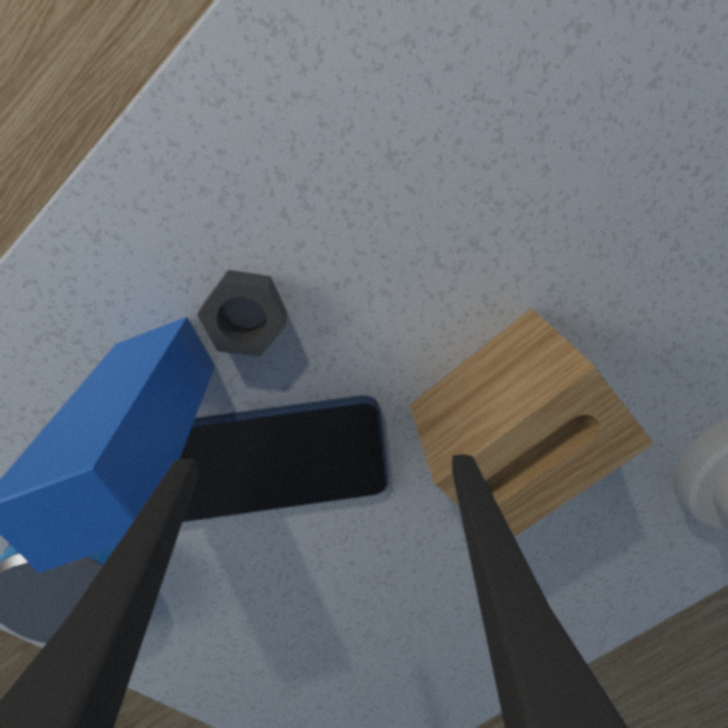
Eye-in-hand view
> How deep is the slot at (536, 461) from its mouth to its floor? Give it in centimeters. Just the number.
1.3
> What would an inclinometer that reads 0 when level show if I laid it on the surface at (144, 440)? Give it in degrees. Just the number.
90
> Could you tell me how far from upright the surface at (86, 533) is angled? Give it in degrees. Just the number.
90
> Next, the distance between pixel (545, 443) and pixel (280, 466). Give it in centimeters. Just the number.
15.7
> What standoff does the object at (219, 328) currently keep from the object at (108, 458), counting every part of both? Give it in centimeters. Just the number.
1.3
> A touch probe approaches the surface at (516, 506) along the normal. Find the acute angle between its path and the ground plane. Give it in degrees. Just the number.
90
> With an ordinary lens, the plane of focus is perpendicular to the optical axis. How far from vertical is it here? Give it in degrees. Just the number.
63
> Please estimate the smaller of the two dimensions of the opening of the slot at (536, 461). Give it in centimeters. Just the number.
1.8
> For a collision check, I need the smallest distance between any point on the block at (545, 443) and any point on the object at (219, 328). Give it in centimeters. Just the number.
9.5
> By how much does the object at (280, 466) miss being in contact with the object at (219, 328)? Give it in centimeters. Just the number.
4.3
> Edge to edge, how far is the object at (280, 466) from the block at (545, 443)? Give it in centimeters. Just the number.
1.8
